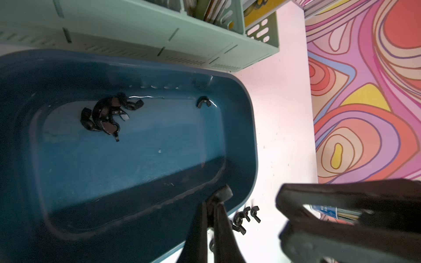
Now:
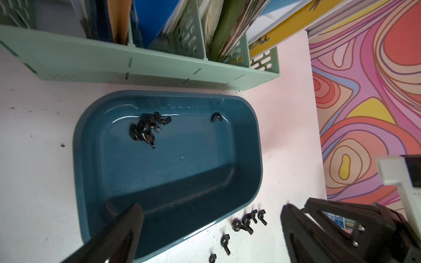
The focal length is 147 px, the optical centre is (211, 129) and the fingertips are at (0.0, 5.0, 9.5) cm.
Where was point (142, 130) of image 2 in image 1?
[99, 117]
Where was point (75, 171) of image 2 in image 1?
out of view
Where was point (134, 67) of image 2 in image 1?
[70, 17]
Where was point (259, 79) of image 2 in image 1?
[256, 53]
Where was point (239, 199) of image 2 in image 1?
[232, 199]
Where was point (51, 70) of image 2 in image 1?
out of view
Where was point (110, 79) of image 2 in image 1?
[42, 40]
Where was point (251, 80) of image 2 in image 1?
[245, 55]
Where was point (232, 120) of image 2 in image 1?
[222, 105]
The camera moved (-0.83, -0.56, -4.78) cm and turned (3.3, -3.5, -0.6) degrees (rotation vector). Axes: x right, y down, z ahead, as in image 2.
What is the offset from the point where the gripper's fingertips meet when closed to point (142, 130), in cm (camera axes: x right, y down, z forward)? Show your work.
Match in image 1: (99, 117)
Lens distortion: small
Corrected for the turn = (99, 117) rotated by (-3.3, 3.5, 0.6) degrees = (113, 125)
Parallax in x = 113 - 142 = -29 px
Pixels from centre = 113 - 211 = -98 px
Depth = (focal length × move right - pixels from centre × move ahead) / parallax = (147 × (-0.83) - (-98) × (-4.78)) / (-29) = (-122.01 - 468.44) / (-29) = -590.45 / (-29) = 20.4 cm
Right of the camera = (x - centre x) × depth / focal length = (142 - 211) × 20.4 / 147 = -9.6 cm
Down from the camera = (y - centre y) × depth / focal length = (130 - 129) × 20.4 / 147 = 0.1 cm
Offset = (right, down, depth) - fingertips = (-9.6, 0.1, 20.4) - (0.0, 5.0, 9.5) = (-9.6, -4.9, 10.9) cm
Would closing now pinch that exact spot? no
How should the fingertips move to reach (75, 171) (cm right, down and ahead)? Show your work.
Match in image 1: out of view, so can't triangulate
Depth by eye ≈ 12.5 cm
Right of the camera ≈ -11.6 cm
Down from the camera ≈ 3.4 cm
Offset = (right, down, depth) - fingertips = (-11.6, 3.4, 12.5) - (0.0, 5.0, 9.5) = (-11.6, -1.6, 3.0) cm
Would closing now pinch that exact spot? no
